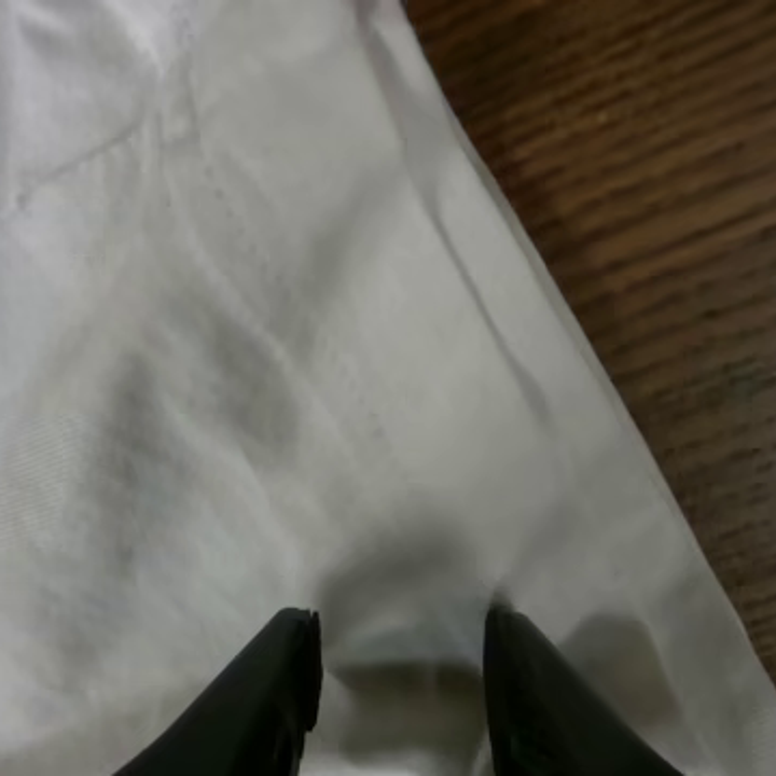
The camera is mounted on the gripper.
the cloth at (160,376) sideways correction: left: 0.03 meters
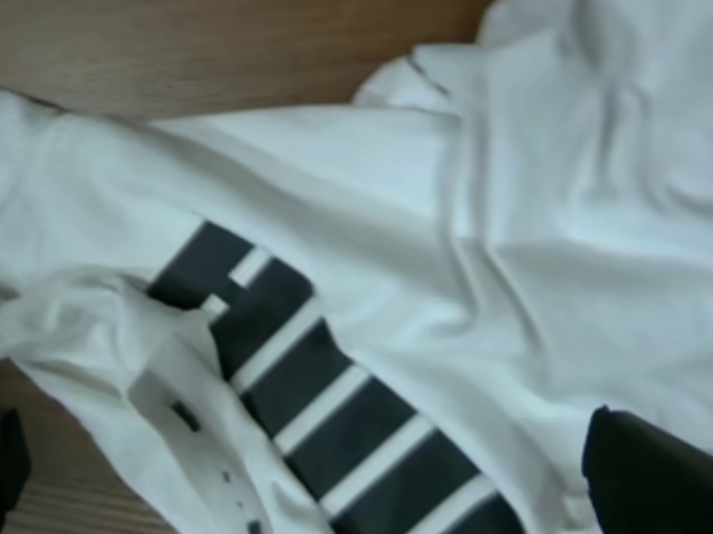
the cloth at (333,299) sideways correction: right: 0.01 meters
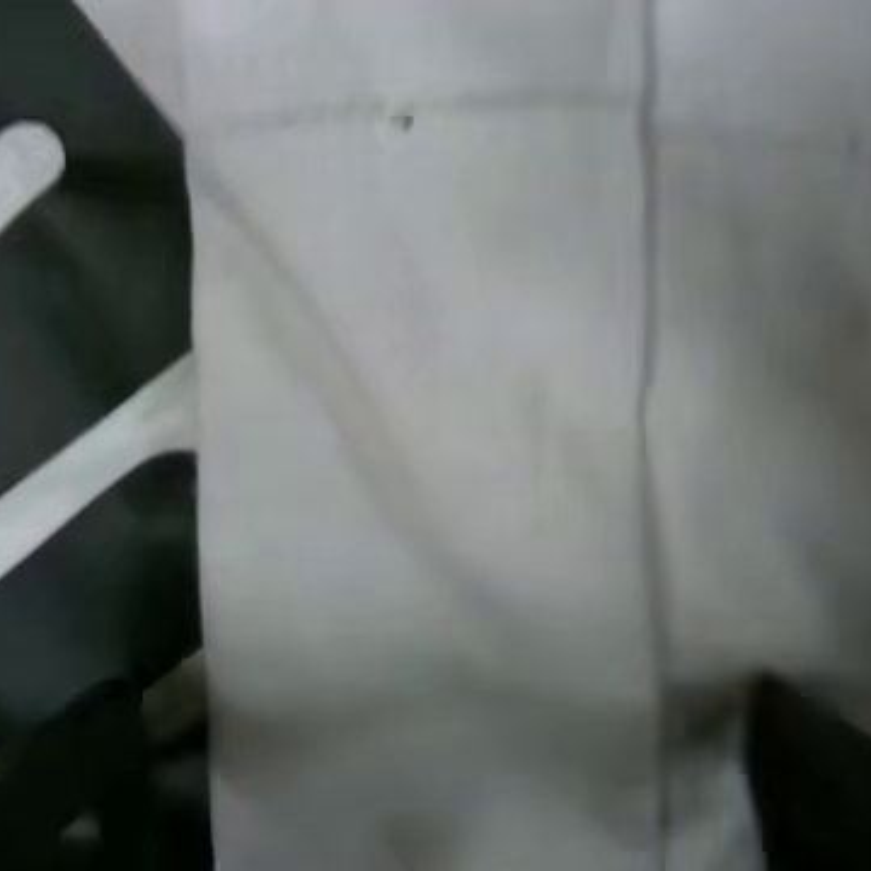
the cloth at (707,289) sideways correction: right: 0.03 meters
